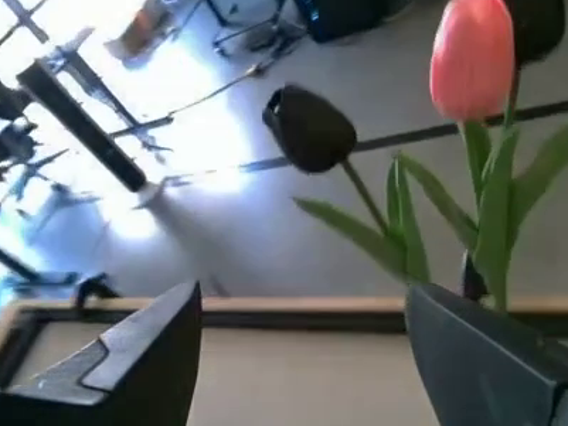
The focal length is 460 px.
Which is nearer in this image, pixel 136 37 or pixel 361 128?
pixel 361 128

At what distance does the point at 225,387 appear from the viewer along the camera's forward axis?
0.534 metres

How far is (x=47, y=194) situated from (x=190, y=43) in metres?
1.833

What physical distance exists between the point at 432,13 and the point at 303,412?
258.6 cm

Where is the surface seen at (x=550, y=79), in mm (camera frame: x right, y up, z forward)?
(1034, 517, 1817)

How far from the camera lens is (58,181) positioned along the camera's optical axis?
11.929ft

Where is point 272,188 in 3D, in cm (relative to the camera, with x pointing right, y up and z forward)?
(-5.7, 11.6, 225.5)

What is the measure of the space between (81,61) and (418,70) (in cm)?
216.8

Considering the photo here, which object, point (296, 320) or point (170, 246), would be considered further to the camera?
point (170, 246)

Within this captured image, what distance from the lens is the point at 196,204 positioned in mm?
2492

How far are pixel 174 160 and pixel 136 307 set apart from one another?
7.678ft

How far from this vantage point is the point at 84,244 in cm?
281.7

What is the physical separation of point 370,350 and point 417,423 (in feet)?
0.287

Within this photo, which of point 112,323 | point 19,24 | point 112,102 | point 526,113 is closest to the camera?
point 112,323

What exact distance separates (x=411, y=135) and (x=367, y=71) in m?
0.666

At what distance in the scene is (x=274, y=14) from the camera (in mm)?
3385

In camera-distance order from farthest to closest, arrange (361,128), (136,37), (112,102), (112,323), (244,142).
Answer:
1. (136,37)
2. (112,102)
3. (244,142)
4. (361,128)
5. (112,323)

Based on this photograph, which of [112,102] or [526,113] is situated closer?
[526,113]

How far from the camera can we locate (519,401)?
6.7 centimetres

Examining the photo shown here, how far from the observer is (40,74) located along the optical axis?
2293 millimetres

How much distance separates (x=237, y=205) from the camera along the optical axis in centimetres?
230.9

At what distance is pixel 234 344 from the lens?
570 millimetres

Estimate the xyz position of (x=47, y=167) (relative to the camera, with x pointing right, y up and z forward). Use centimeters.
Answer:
(-191.9, 36.7, 366.9)
